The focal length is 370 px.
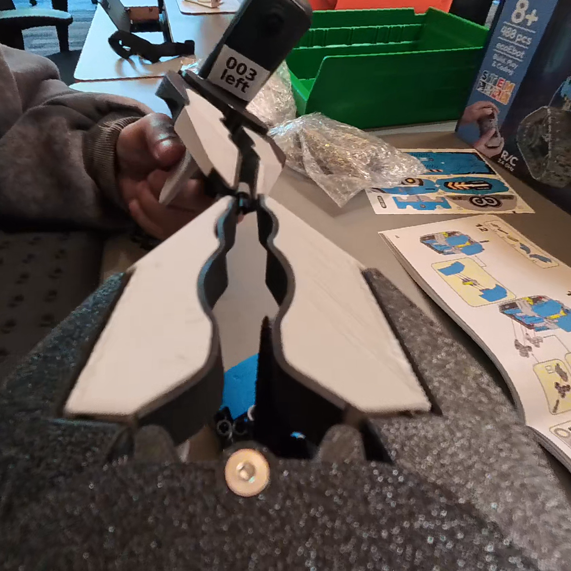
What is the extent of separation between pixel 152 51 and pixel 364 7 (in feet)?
1.215

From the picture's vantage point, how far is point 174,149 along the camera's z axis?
0.196 metres

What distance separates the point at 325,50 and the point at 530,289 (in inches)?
19.01

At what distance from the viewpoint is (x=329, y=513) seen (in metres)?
0.053

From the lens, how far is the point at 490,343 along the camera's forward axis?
27.1 centimetres

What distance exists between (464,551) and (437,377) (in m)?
0.028

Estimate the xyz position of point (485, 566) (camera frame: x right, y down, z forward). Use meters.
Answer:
(0.023, 0.032, 0.051)

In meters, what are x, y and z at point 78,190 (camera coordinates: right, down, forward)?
(-0.171, -0.080, 0.280)

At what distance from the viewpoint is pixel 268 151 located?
8.44 inches

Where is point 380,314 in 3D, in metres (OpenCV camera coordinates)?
(0.020, 0.005, 0.086)

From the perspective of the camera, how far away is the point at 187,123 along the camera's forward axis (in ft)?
0.563

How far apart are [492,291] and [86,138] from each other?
13.82 inches

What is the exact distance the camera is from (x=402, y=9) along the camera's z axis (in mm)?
559

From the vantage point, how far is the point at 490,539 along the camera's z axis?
0.173 ft

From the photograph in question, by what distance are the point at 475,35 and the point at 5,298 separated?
0.658m

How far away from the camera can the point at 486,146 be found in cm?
46.5

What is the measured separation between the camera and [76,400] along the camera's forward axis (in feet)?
0.213
